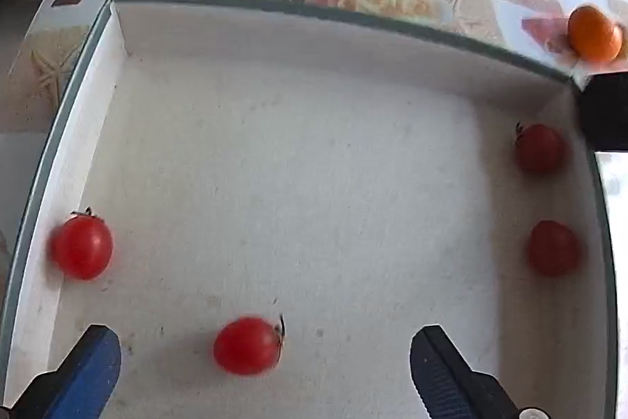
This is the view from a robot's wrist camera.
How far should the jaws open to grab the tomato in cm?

about 2.2 cm

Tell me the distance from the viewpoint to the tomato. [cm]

about 12.7 cm

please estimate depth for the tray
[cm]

about 16.7 cm

